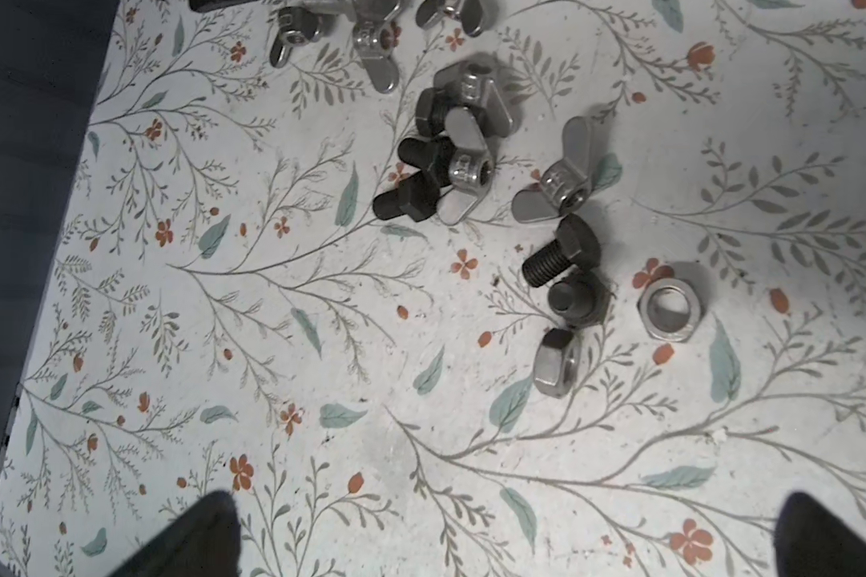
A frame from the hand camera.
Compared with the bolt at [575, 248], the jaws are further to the left in the image.
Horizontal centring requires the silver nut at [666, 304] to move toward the left.
